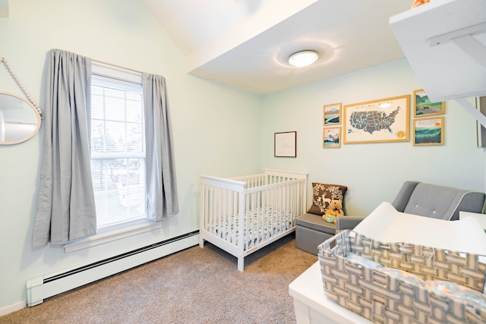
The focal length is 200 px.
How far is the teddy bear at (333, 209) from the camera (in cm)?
244.3
